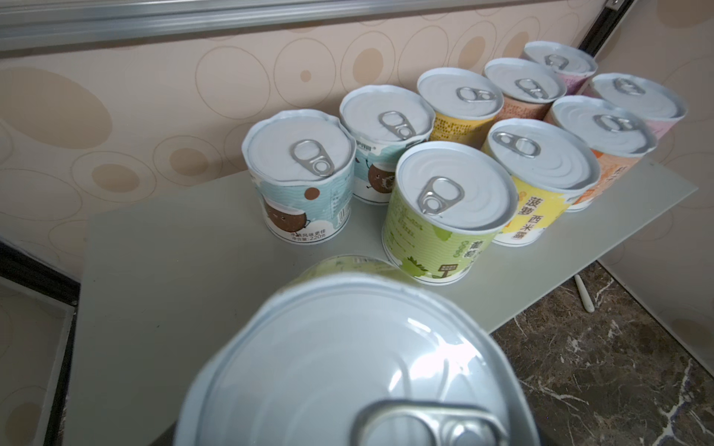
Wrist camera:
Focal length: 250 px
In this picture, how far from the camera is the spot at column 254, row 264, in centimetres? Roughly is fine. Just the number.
18
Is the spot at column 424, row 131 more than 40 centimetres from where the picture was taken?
No.
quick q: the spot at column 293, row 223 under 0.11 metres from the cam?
No.
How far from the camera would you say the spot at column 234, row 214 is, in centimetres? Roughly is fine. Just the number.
21
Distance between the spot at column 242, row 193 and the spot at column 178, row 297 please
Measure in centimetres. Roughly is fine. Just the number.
9
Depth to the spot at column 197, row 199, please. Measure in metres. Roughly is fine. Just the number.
0.21
